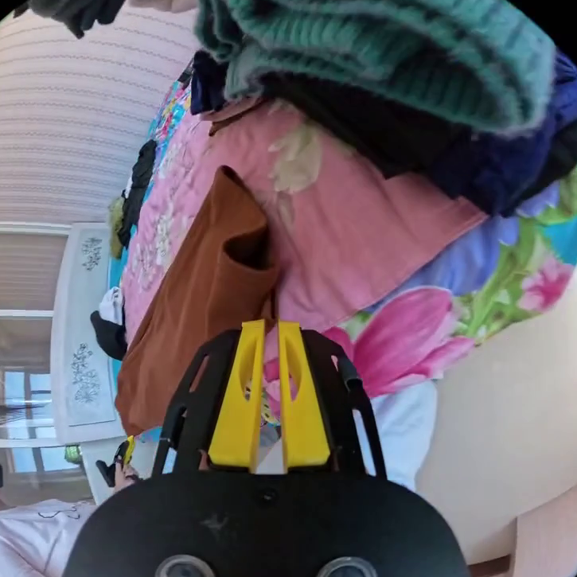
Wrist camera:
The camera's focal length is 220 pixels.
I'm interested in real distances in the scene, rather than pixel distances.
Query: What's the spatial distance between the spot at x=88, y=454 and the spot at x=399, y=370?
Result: 1578 mm
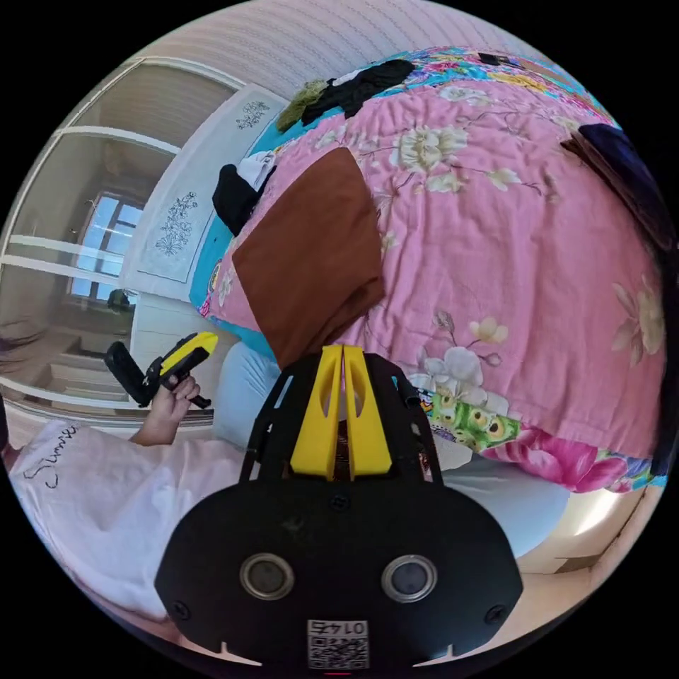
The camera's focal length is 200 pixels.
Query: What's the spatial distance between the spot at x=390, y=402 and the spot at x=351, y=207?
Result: 278 mm
